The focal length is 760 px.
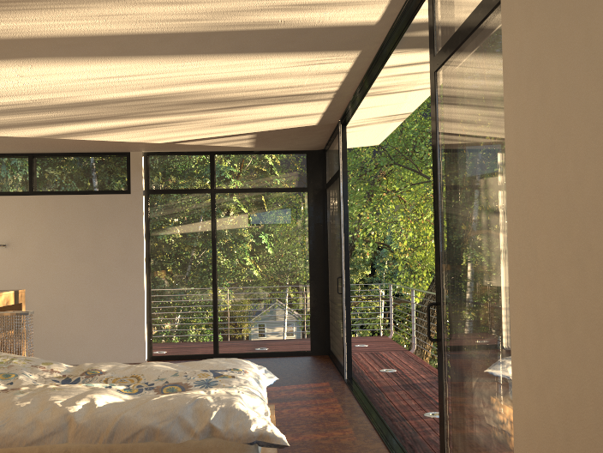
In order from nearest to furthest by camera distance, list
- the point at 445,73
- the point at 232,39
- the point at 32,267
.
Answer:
the point at 445,73, the point at 232,39, the point at 32,267

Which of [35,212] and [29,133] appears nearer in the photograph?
[29,133]

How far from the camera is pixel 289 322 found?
360 inches

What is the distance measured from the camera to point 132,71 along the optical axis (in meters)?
4.27

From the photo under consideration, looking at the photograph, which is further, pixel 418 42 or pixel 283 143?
pixel 283 143

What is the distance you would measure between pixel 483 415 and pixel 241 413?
108 cm

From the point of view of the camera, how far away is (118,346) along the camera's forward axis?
893cm

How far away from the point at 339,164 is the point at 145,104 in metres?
2.63

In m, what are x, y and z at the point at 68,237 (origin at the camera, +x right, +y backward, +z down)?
(-2.71, -8.96, 0.13)

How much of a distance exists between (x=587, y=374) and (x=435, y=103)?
1779 millimetres

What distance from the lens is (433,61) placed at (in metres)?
3.23

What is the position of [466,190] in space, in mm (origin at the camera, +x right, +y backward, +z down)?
(608, -2769, -131)

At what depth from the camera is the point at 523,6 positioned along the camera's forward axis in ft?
6.67

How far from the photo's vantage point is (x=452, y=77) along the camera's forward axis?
294 centimetres

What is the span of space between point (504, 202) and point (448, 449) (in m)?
1.28

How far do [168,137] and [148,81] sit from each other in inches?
80.9

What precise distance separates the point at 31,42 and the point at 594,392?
2.89 metres

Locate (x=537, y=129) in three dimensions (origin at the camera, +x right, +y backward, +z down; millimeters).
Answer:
(613, -1945, -250)

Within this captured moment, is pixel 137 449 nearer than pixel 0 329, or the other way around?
pixel 137 449

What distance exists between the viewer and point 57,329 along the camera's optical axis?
29.2 ft

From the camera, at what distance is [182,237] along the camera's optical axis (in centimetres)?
912

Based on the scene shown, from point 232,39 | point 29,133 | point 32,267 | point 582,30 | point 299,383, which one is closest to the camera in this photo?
point 582,30

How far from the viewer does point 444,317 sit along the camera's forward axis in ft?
10.4
